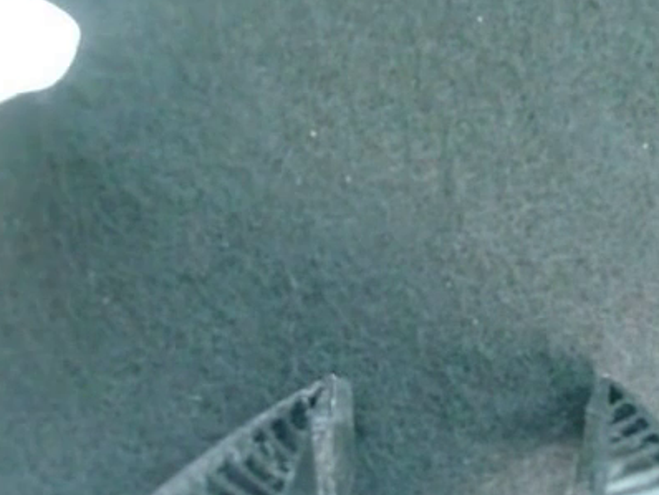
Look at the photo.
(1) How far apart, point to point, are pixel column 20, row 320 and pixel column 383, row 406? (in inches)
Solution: About 2.6 in.
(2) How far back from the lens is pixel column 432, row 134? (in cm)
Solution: Its depth is about 13.7 cm.
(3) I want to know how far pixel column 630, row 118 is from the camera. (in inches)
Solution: Maybe 5.3 in.
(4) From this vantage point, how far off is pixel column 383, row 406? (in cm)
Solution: Approximately 13.2 cm.
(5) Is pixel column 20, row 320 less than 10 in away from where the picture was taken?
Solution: yes
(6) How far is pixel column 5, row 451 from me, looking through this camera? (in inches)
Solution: The depth is 5.4 in.
